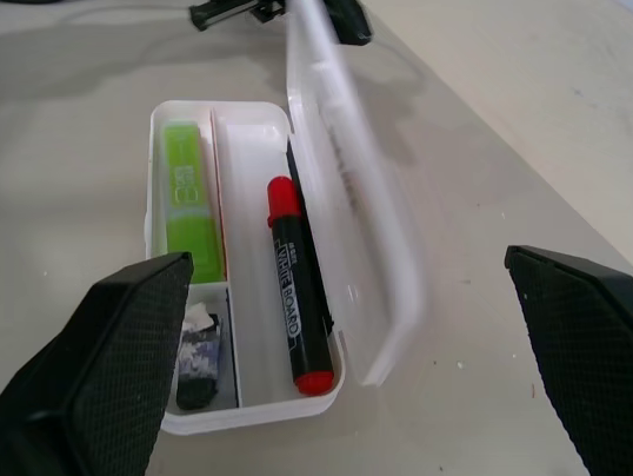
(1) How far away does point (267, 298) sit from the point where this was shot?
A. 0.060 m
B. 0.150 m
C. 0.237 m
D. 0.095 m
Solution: C. 0.237 m
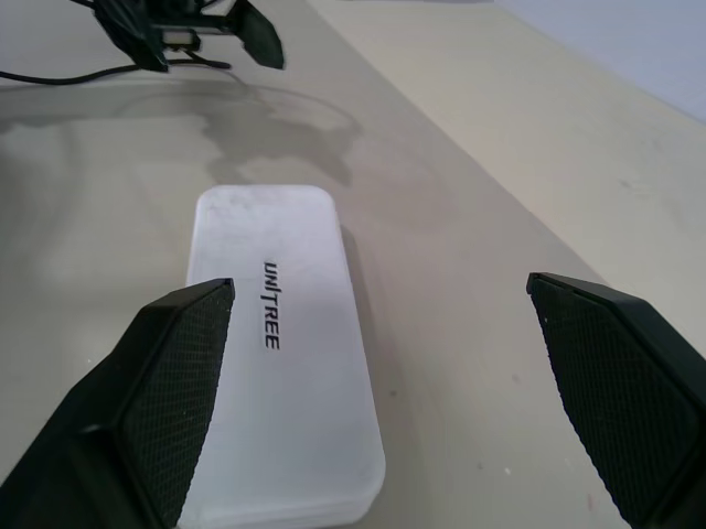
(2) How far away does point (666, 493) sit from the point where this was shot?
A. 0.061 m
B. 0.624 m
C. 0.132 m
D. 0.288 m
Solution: A. 0.061 m
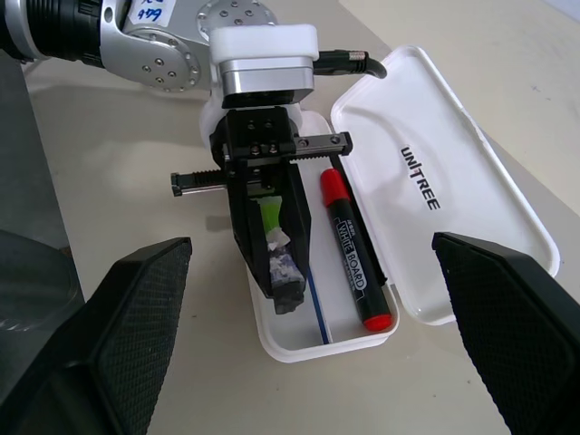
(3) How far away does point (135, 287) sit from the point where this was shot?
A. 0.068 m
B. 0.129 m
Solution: A. 0.068 m
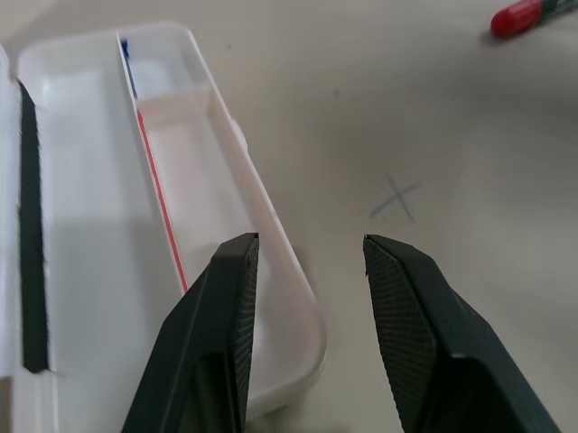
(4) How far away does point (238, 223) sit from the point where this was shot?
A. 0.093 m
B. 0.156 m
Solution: B. 0.156 m
